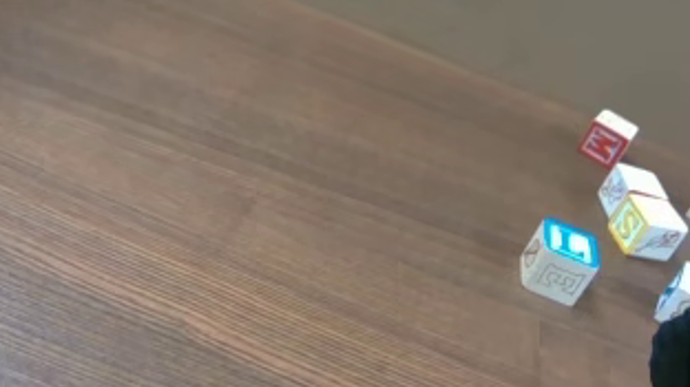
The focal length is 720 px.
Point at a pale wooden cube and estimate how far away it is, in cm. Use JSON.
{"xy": [560, 259], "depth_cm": 38.1}
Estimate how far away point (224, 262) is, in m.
0.341
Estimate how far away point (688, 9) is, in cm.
56.6
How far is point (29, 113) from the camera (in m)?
0.386
